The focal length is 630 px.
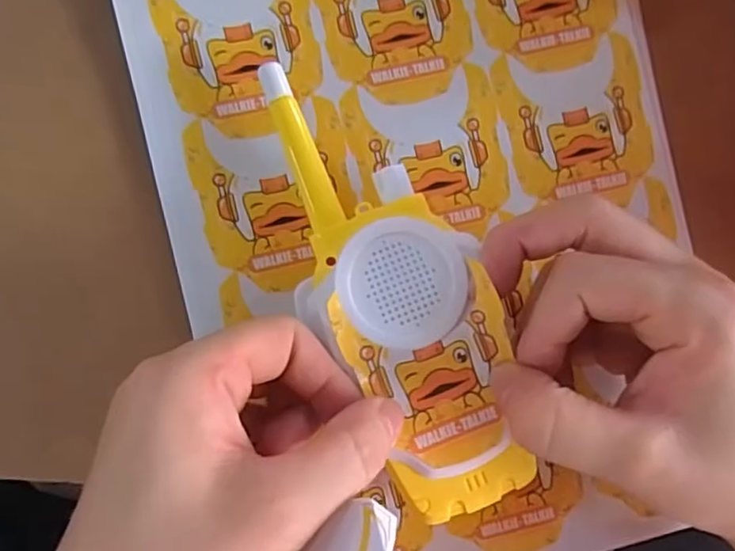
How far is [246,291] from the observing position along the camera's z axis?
0.779ft

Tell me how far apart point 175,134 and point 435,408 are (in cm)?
13.9

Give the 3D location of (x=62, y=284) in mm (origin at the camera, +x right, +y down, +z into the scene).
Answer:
(-116, 3, 239)

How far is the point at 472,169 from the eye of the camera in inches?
9.68

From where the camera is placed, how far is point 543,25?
25.2 centimetres

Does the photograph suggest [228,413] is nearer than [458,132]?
Yes

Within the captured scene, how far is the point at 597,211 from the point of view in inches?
7.76

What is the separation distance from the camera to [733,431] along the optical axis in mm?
176

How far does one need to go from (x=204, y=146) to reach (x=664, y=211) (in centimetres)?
18.3

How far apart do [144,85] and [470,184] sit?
130 millimetres

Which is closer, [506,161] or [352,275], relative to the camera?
[352,275]

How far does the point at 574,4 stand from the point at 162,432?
0.730ft

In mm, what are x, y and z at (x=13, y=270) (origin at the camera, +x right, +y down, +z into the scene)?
(-135, -2, 238)

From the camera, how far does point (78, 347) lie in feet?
0.788

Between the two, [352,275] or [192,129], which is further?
[192,129]

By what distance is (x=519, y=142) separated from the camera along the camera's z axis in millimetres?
247

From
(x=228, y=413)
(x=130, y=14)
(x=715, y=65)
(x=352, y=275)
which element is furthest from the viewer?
(x=715, y=65)

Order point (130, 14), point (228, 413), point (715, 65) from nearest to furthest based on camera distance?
point (228, 413)
point (130, 14)
point (715, 65)

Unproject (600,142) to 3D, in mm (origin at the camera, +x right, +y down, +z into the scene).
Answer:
(93, -53, 250)

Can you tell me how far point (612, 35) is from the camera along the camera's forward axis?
0.252m

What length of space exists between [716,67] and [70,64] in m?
0.260

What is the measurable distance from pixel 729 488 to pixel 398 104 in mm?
170

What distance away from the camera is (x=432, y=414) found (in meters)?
0.209
